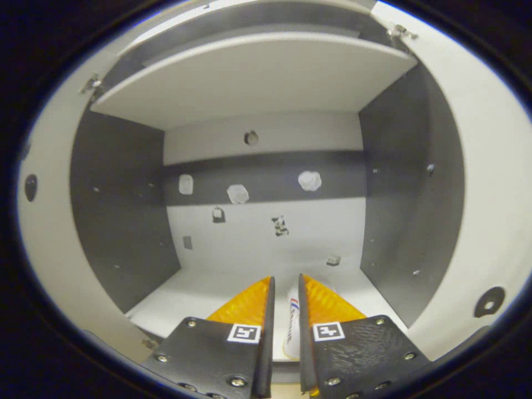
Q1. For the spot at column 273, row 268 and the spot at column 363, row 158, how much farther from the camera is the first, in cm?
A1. about 6.9 centimetres

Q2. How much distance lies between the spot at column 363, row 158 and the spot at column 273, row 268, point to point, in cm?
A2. about 37.4 centimetres

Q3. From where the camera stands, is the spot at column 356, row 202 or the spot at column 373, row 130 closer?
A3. the spot at column 373, row 130

